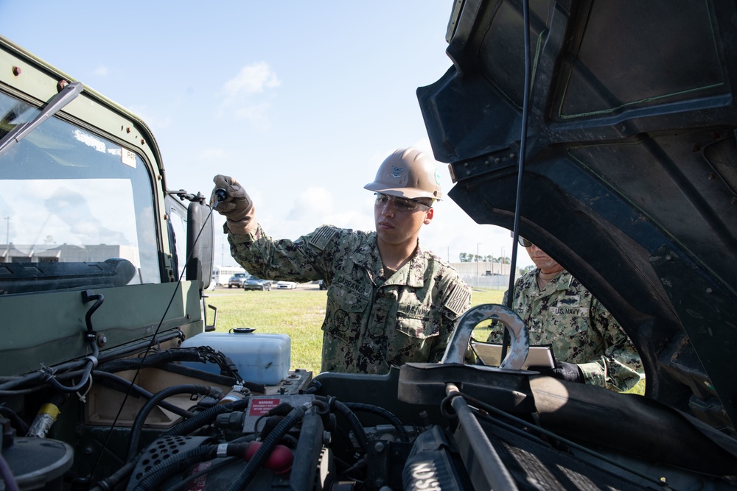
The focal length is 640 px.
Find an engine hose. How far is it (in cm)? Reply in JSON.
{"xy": [151, 360], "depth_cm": 138.8}
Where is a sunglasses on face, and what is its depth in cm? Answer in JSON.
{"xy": [399, 202], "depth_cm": 189.6}
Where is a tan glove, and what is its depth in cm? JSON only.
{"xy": [234, 205], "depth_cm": 166.9}
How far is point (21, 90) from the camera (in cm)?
132.5
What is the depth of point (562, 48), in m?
1.003
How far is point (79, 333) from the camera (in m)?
1.274
